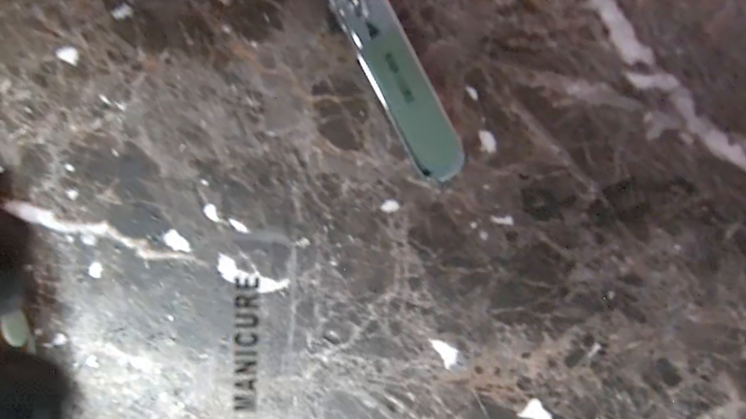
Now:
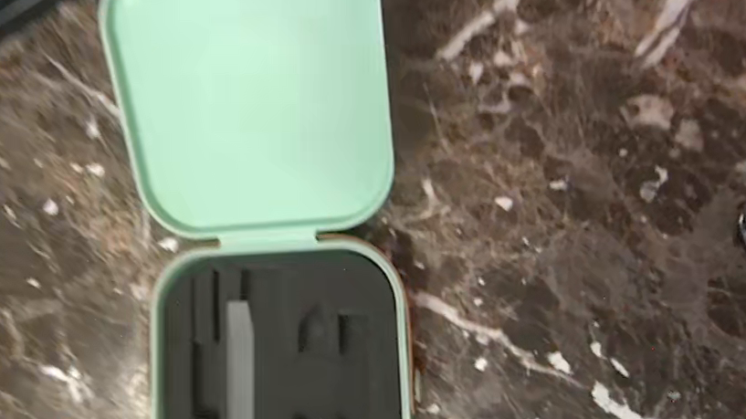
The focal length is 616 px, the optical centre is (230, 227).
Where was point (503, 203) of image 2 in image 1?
[67, 55]
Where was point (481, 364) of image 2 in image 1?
[96, 270]
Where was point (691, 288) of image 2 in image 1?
[295, 103]
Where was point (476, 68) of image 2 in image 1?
out of view
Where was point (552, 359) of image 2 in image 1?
[168, 240]
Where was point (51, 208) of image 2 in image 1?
out of view
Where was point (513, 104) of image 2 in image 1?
out of view
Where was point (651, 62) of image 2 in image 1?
out of view
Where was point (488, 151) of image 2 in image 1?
out of view
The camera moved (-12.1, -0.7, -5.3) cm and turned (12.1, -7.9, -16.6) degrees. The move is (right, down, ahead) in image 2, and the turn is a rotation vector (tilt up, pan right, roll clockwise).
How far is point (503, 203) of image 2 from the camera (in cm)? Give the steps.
Match in image 1: (67, 55)
Lens distortion: small, but non-square pixels can throw off triangulation
Estimated depth: about 24.3 cm
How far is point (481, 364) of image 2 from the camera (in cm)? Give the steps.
Match in image 1: (96, 270)
Lens distortion: small, but non-square pixels can throw off triangulation
Estimated depth: about 23.9 cm
